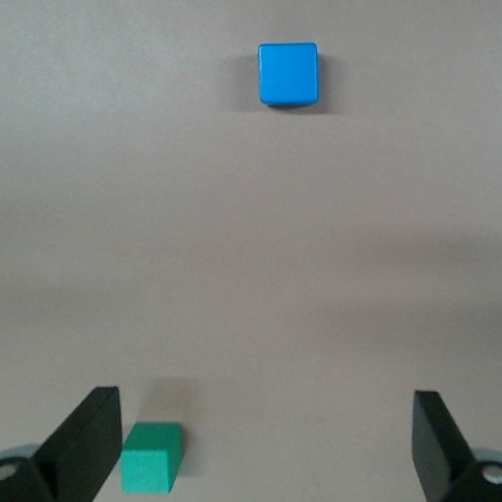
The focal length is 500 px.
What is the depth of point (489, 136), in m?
0.482
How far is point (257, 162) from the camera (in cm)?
48.6
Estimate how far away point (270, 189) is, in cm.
49.1
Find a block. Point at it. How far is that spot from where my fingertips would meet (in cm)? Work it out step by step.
Where the fingertips would meet: at (272, 402), depth ~ 16.4 cm
Block: at (289, 66), depth ~ 42.1 cm
Ahead = object depth - fingertip depth = 42.1 - 16.4 = 25.7 cm
Right of the fingertips ~ -0.2 cm
Down from the fingertips ~ -19.1 cm
Distance = sqrt(ahead**2 + right**2 + down**2) = sqrt(25.7**2 + (-0.2)**2 + (-19.1)**2) = 32.0 cm
